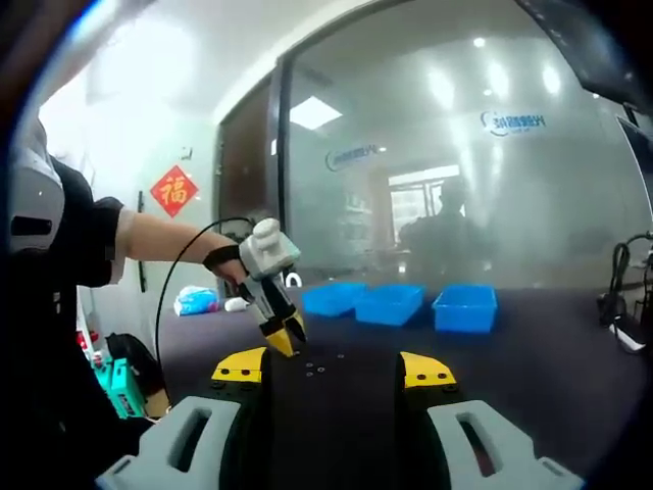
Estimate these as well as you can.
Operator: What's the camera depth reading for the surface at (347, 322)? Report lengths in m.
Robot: 0.457
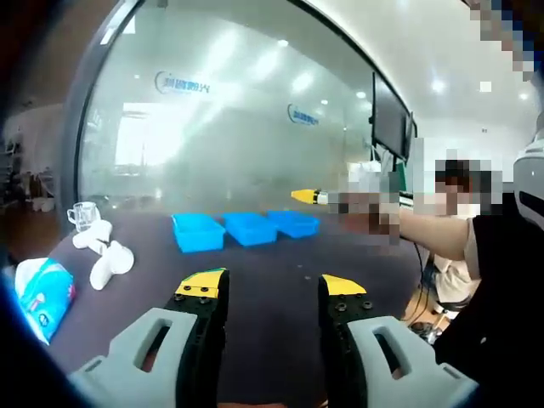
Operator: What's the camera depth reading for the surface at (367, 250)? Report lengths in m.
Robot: 0.509
